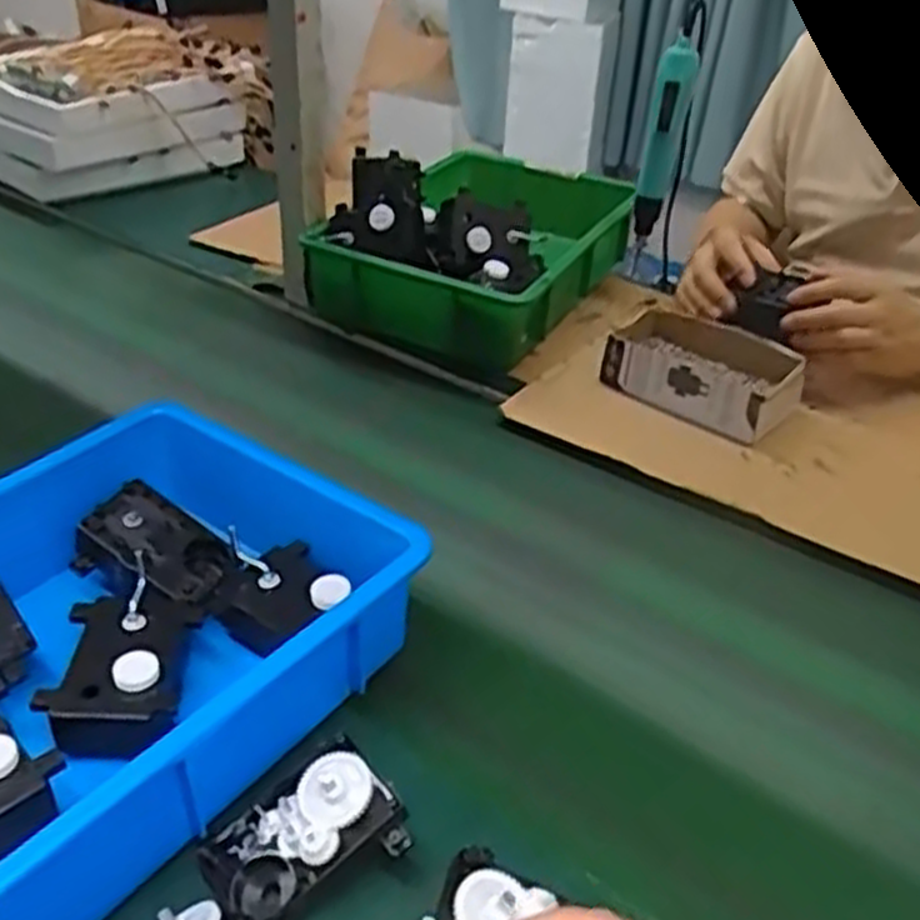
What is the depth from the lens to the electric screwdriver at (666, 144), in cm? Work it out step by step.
Edge pixels: (684, 35), (639, 238)
True span across the line of sight: about 21.6 cm
Span in the image = sqrt((684 - 639)^2 + (238 - 35)^2) = 208 px
Focal length: about 970 px
Depth = focal length * true span / span in the image = 970 * 21.6 / 208 = 100.7 cm
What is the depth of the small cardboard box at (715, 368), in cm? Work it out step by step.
Edge pixels: (611, 333), (794, 408)
True span across the line of sight: about 19.7 cm
Span in the image = sqrt((794 - 611)^2 + (408 - 333)^2) = 198 px
Depth = focal length * true span / span in the image = 970 * 19.7 / 198 = 96.5 cm
